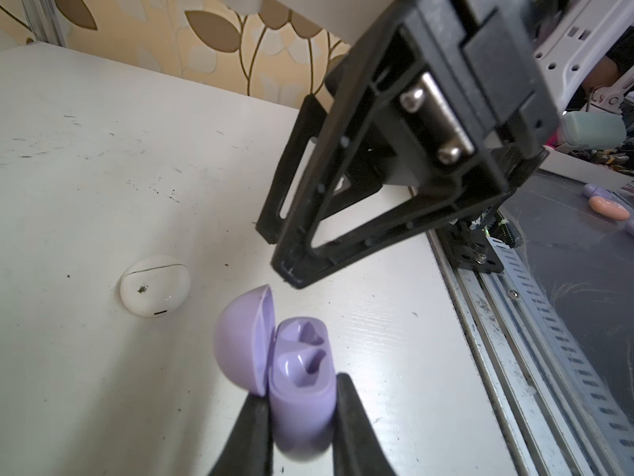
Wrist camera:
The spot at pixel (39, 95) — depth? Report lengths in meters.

Around 0.361m.

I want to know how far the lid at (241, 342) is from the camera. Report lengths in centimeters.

Depth: 8.0cm.

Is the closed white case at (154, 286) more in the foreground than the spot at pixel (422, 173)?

no

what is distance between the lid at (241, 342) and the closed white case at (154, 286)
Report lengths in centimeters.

That's roughly 15.4cm.

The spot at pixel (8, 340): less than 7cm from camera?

no

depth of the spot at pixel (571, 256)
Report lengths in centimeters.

That's 42.0cm.

